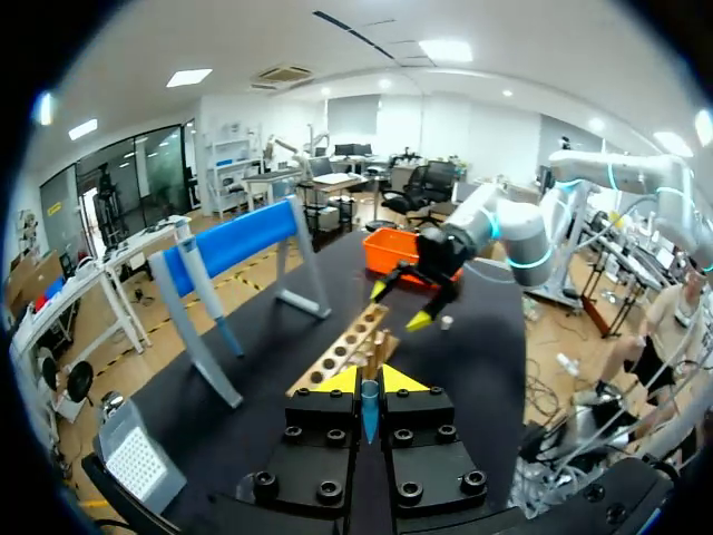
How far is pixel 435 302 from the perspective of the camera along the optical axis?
37.9 cm

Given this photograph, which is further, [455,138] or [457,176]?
[455,138]

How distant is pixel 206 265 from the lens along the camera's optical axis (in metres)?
0.29

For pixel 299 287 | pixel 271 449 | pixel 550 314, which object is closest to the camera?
pixel 271 449

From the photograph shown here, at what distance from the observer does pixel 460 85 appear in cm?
295.4

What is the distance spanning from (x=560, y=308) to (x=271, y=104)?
244.73 inches

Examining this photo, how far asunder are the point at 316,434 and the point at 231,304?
6.514 ft

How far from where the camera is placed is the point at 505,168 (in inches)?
155.75

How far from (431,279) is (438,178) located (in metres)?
3.18

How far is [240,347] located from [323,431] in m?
0.46

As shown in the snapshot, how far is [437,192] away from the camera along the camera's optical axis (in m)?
3.11

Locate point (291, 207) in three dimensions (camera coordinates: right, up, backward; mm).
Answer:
(-149, 137, -426)

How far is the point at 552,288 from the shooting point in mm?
1844

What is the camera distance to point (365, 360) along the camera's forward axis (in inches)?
14.34

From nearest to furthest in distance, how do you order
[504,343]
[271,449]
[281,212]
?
[271,449] → [281,212] → [504,343]

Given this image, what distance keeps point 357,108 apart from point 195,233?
4.71 meters

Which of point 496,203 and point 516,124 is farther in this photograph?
point 516,124

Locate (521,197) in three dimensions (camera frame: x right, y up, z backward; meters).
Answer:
(3.130, 1.657, -3.891)

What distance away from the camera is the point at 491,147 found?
3870 mm

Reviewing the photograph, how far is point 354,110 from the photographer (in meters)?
4.90

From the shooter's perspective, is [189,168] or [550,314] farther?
[189,168]

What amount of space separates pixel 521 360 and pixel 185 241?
651mm

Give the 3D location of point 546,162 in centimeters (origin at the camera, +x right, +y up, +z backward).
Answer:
(371.2, 244.0, -344.2)
